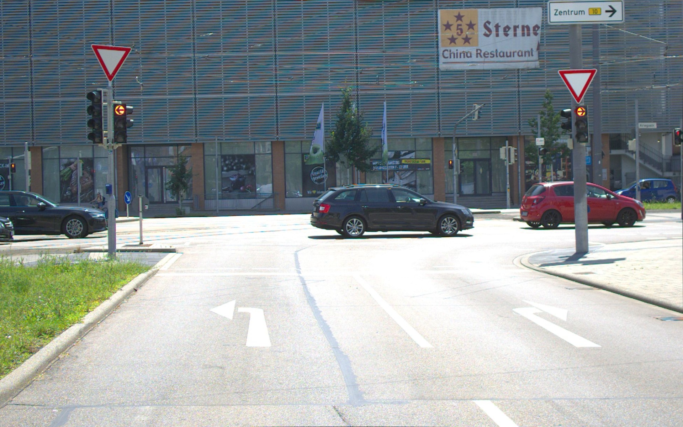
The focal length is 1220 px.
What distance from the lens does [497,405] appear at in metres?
8.74

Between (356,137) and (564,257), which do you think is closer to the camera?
(564,257)

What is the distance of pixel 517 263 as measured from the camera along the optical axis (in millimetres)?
24609

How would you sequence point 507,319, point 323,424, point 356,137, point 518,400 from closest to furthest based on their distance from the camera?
point 323,424 < point 518,400 < point 507,319 < point 356,137

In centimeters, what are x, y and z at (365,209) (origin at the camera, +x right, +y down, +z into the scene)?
(74, 0, 3377)

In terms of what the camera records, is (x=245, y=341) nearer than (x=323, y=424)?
No

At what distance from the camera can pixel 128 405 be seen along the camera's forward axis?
8.83 m

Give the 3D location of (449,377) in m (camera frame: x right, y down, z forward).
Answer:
(0.92, 1.39, 10.14)

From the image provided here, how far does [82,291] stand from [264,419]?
860cm

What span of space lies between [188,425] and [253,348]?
3.82 m

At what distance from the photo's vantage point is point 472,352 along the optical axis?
38.3 feet

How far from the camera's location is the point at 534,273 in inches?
880

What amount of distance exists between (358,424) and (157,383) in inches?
89.0

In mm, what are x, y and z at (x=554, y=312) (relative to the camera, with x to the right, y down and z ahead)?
(2725, 1296, 15415)

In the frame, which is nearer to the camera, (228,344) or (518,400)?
(518,400)

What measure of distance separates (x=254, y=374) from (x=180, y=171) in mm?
61642

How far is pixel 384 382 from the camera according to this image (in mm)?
9991

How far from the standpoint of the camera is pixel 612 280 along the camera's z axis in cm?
1926

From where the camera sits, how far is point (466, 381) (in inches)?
389

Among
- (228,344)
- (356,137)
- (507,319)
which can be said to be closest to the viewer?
(228,344)

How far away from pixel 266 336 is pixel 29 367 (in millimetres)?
3181

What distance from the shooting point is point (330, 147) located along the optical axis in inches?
3121

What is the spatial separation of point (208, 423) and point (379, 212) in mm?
25814
